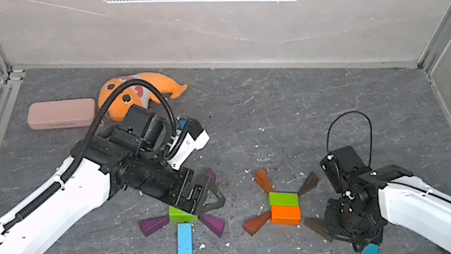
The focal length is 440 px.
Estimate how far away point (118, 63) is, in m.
1.261
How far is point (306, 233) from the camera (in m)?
0.929
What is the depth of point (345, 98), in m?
1.167
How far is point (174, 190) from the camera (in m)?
0.714
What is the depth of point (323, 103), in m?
1.152
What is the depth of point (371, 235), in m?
0.797
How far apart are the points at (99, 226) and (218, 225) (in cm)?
25.2
